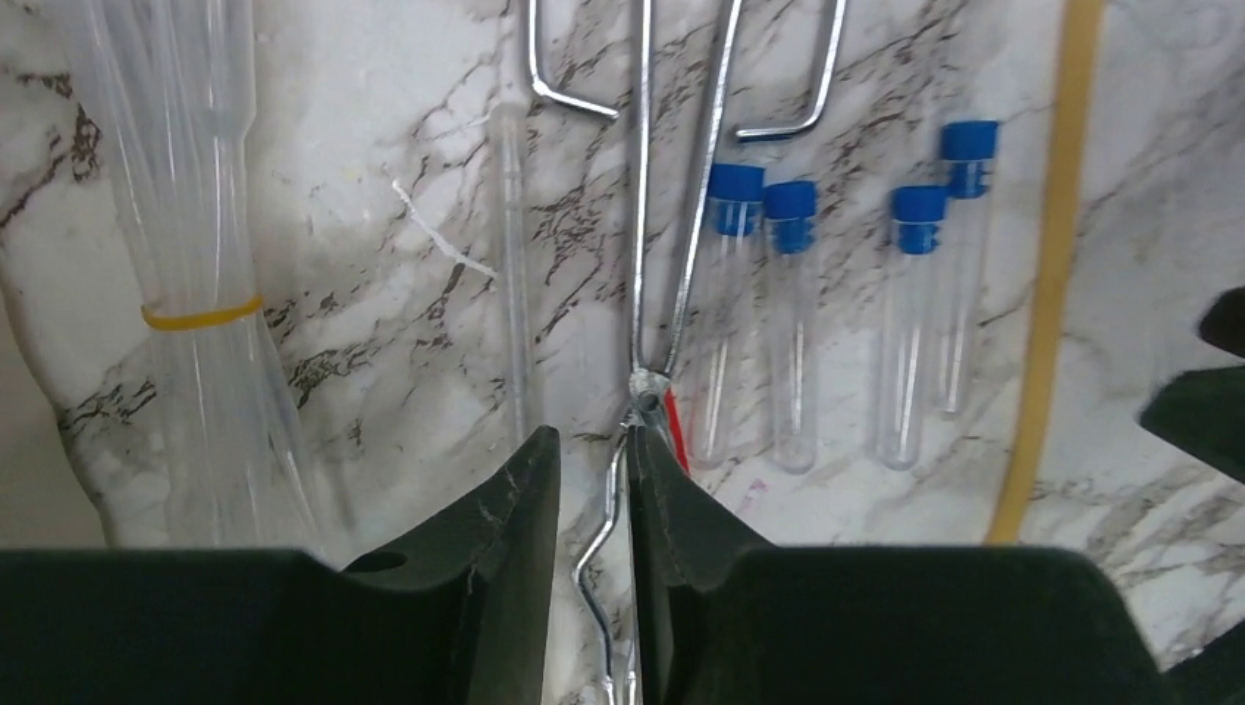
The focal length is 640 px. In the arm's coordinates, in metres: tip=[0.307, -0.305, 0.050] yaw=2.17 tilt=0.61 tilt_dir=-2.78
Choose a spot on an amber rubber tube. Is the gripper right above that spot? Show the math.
Amber rubber tube: at (1069, 94)
Where the gripper would land: (583, 398)
Offset right in the picture ≈ 0.133 m
Offset up in the picture ≈ 0.081 m
Picture right, in the arm's axes = (cos(yaw), sin(yaw)) = (cos(2.17), sin(2.17)) = (-0.564, 0.826)
Picture up, in the arm's axes = (-sin(yaw), cos(yaw)) = (-0.826, -0.564)
Move = offset right × picture right + offset up × picture up = 0.133 × (-0.564, 0.826) + 0.081 × (-0.826, -0.564) = (-0.142, 0.064) m
New position = tip + move = (0.307, -0.305) + (-0.142, 0.064) = (0.165, -0.241) m
Length of the move = √((-0.142)² + 0.064²) = 0.156 m
Lined up (within 0.02 m)? 0.156 ≥ 0.02, so no
